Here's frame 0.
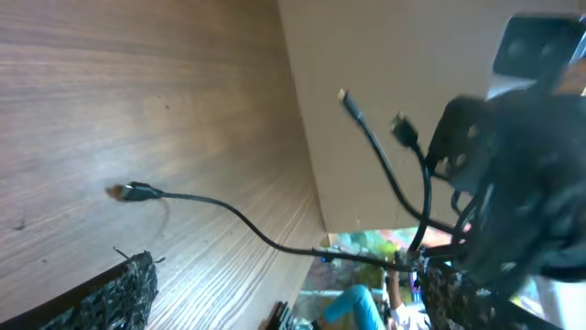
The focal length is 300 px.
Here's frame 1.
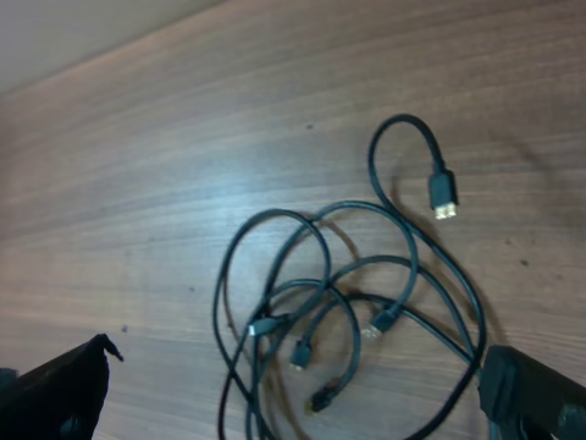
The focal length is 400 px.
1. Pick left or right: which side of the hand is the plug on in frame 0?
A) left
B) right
A
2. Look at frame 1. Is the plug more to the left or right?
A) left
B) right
B
